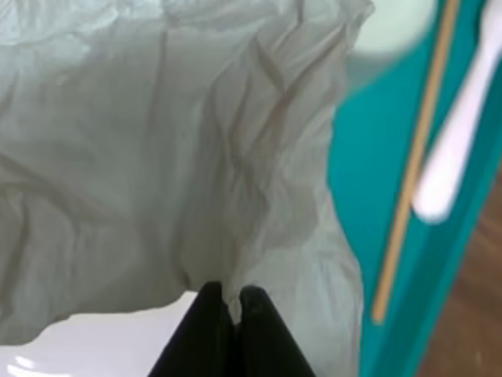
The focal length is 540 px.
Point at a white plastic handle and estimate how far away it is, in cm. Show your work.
Pixel: (446, 160)
Opposite edges: (426, 220), (485, 44)
Apparent span = sqrt((485 - 426)^2 + (220 - 44)^2) = 186 px
True span: about 10.5 cm
Distance from the camera = focal length * true span / apparent span = 540 * 10.5 / 186 = 30.5 cm
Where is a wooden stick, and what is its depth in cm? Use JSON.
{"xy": [436, 75], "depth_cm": 30.4}
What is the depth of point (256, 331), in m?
0.074
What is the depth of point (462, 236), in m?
0.293
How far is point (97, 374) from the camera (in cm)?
29.1
